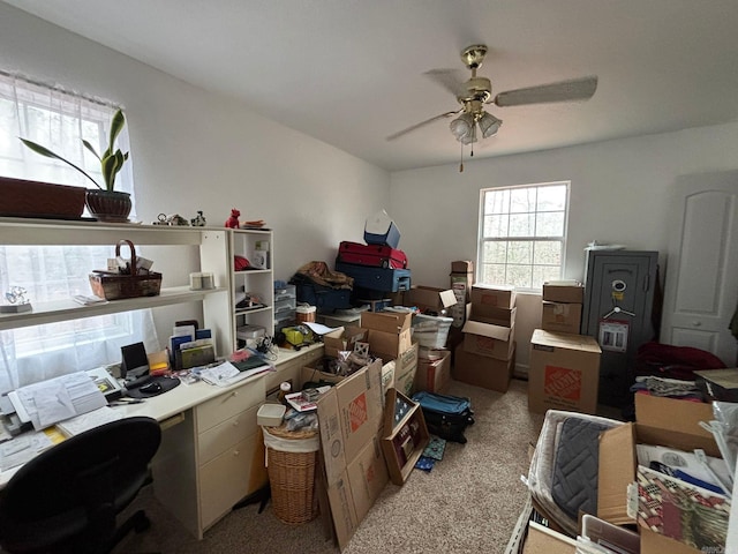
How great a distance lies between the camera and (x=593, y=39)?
145cm

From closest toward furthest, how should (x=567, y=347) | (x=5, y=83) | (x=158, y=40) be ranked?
(x=5, y=83), (x=158, y=40), (x=567, y=347)

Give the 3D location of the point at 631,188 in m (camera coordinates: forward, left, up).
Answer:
(2.82, -2.52, 0.85)

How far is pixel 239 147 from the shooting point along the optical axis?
2227 millimetres

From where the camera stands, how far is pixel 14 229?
4.13ft

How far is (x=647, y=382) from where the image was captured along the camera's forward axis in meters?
2.17

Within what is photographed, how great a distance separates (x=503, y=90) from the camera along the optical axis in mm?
1951

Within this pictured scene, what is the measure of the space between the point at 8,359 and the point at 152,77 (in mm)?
1647

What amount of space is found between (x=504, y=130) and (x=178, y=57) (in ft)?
8.08

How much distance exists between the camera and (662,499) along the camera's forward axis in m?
0.81

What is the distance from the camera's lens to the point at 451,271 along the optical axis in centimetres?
366

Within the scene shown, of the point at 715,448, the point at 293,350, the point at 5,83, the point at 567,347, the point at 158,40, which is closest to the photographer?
the point at 715,448

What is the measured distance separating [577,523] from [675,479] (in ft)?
1.24

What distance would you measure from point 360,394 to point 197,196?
1680 mm

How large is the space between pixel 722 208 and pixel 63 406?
14.7 ft

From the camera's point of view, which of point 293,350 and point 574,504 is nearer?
point 574,504

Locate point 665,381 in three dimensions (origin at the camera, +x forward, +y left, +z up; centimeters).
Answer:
(212, -214, -75)

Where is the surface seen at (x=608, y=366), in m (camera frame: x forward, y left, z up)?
(2.80, -2.28, -0.85)

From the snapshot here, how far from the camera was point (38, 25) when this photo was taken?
4.46 ft

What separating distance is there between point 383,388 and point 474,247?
2298mm

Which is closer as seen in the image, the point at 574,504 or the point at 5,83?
the point at 574,504

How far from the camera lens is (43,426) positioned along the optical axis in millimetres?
1172

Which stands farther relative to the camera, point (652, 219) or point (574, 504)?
point (652, 219)
